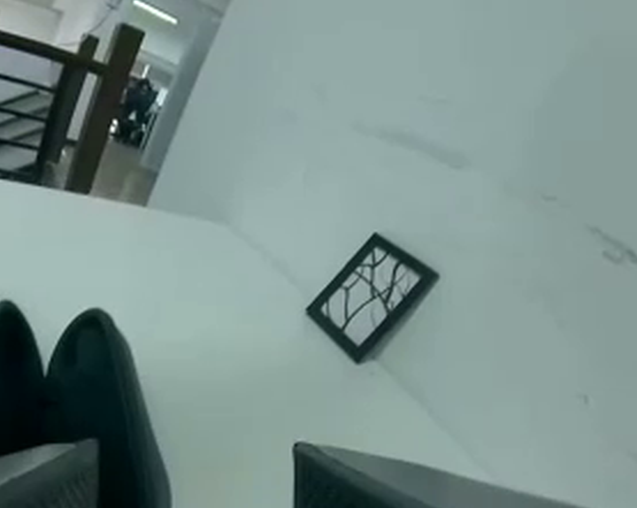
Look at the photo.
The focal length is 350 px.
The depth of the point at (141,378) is 23.4 cm.
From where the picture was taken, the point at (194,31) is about 375.5 cm away.
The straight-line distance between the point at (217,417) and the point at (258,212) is 48.9 cm.
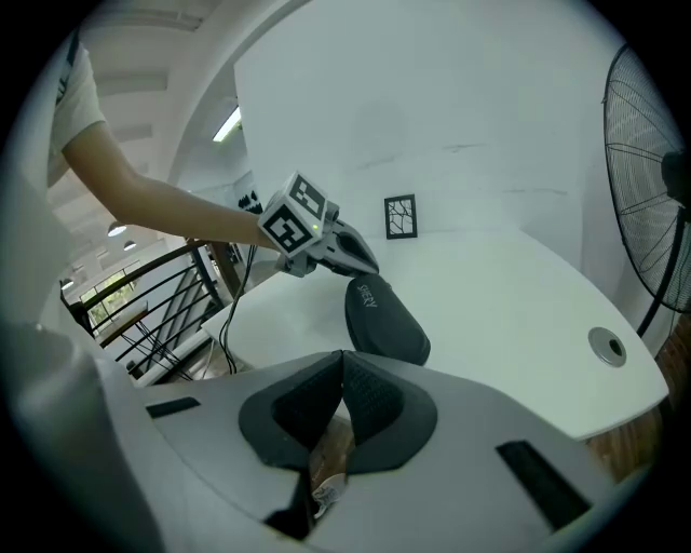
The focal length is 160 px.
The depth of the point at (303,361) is 9.2 cm.
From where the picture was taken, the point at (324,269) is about 46.1 cm away.
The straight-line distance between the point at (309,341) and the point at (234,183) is 477.1 cm.
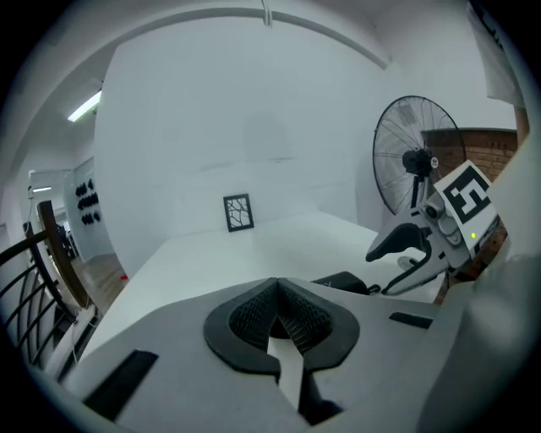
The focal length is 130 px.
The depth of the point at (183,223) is 51.5 cm.
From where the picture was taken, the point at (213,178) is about 51.3 cm away.
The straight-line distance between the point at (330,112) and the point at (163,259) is 103.8 cm.
